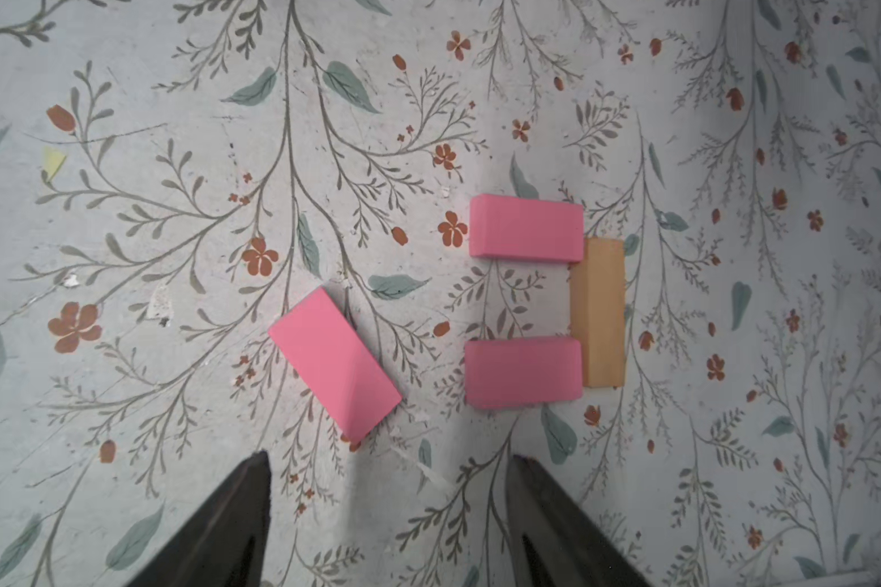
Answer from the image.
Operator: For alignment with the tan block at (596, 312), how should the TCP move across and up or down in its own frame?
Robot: Move 108 millimeters to the right and 26 millimeters down.
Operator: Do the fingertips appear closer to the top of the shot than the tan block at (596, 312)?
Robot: No.
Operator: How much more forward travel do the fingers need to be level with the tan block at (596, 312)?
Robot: It's 111 millimeters.
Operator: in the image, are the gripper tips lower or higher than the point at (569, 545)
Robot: The gripper tips are higher in the image.
